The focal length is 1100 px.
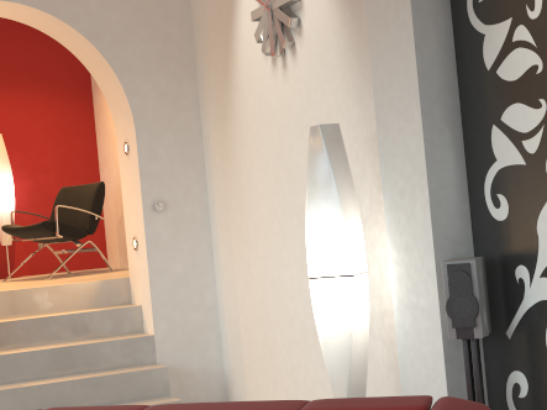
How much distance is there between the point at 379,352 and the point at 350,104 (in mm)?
1308

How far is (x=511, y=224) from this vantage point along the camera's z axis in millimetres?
4602

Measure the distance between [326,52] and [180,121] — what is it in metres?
2.08

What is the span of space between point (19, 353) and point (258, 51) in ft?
8.50

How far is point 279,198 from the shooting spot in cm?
674

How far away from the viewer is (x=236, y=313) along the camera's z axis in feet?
24.8

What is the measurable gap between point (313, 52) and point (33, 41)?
5.04 metres

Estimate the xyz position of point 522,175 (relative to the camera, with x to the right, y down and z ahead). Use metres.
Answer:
(1.01, -0.12, 4.51)

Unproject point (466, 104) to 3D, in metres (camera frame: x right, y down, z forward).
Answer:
(0.84, -0.44, 4.83)

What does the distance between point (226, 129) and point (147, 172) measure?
0.69 meters

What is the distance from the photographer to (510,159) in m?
4.57

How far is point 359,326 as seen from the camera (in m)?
5.23

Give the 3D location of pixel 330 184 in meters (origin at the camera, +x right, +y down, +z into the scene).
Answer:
(0.27, -0.10, 5.21)

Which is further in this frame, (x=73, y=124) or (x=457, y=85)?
(x=73, y=124)

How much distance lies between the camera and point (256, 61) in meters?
6.90

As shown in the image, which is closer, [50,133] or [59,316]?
[59,316]

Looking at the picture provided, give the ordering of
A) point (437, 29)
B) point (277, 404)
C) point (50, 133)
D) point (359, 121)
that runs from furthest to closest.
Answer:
1. point (50, 133)
2. point (359, 121)
3. point (437, 29)
4. point (277, 404)

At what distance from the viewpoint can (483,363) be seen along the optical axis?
487cm

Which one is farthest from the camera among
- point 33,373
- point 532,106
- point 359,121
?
point 33,373

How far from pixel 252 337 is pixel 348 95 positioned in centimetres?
218

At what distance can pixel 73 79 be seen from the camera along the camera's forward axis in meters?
10.6

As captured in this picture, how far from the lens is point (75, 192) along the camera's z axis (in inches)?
382

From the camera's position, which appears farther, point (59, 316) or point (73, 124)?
point (73, 124)
